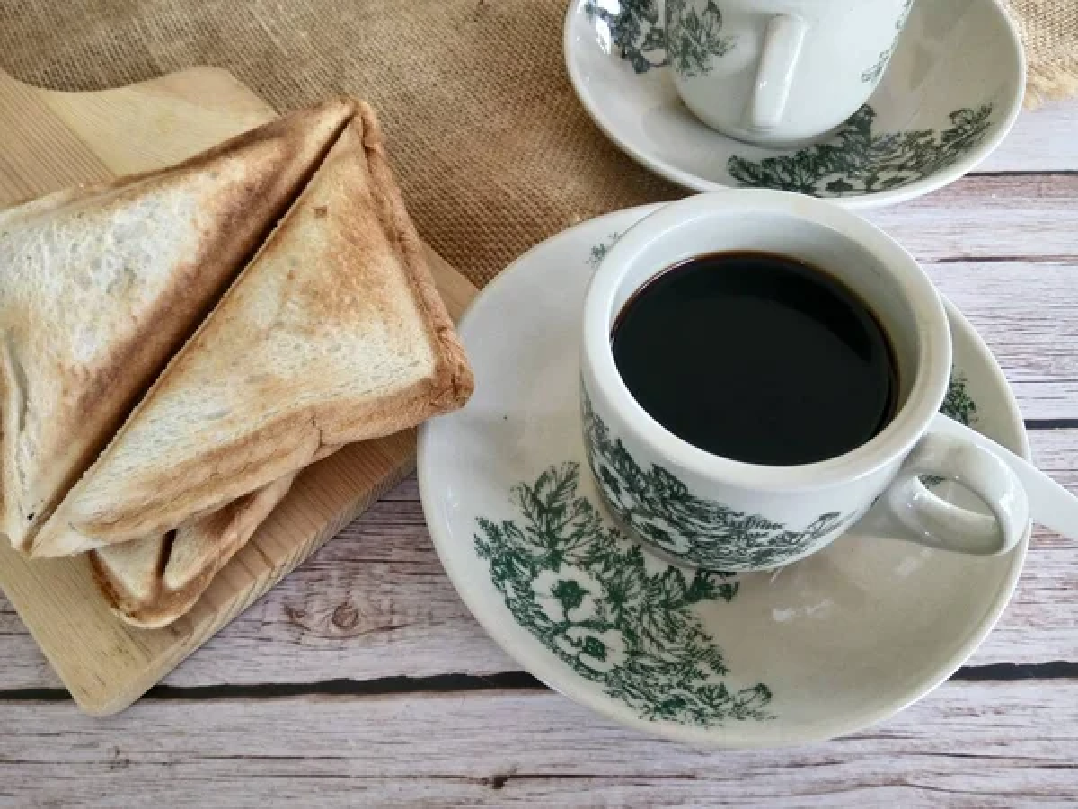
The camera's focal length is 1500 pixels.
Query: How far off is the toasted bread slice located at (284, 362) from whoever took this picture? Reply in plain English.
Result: The camera sees the toasted bread slice located at (284, 362) at a depth of 14.3 inches.
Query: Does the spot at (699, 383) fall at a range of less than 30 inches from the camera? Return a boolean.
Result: true
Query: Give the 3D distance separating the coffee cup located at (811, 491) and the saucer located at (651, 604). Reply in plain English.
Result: The Euclidean distance from the coffee cup located at (811, 491) to the saucer located at (651, 604) measures 2.3 inches.
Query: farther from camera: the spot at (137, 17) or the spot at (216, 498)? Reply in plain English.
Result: Ranking the spot at (137, 17) and the spot at (216, 498) by depth, the farther comes out as the spot at (137, 17).
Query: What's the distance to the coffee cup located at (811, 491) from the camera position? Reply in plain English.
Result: In this image, the depth of the coffee cup located at (811, 491) is roughly 12.3 inches.
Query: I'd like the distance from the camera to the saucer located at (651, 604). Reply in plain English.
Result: The distance between the lens and the saucer located at (651, 604) is 14.0 inches.
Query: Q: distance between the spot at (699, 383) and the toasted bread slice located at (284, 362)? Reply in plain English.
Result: The estimated distance from the toasted bread slice located at (284, 362) to the spot at (699, 383) is 4.0 inches.
